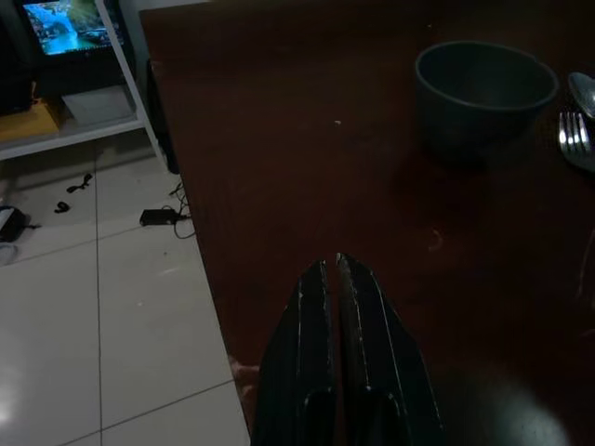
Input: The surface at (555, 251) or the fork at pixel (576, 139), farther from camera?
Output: The fork at pixel (576, 139) sits farther back.
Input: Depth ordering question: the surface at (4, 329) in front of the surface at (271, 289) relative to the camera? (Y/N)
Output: N
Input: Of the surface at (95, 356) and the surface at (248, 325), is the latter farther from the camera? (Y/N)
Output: N
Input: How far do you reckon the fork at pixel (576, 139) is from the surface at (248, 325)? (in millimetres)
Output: Approximately 326 millimetres.
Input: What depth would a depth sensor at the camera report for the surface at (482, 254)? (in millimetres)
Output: 260 millimetres or so.
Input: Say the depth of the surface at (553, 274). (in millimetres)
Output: The surface at (553, 274) sits about 249 millimetres away.
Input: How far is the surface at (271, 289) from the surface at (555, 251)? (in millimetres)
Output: I get 197 millimetres.
